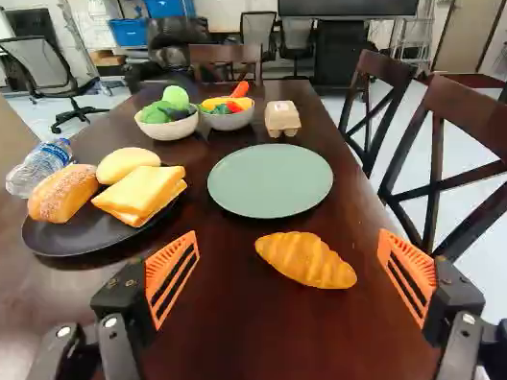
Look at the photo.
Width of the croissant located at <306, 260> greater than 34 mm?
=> Yes
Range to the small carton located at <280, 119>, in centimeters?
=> 61.2 cm
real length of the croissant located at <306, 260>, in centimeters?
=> 12.4 cm
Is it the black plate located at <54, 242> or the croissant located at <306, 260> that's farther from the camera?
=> The black plate
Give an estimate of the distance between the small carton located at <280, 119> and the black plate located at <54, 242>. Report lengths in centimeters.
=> 50.7 cm
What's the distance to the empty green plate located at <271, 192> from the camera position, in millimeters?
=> 447 mm
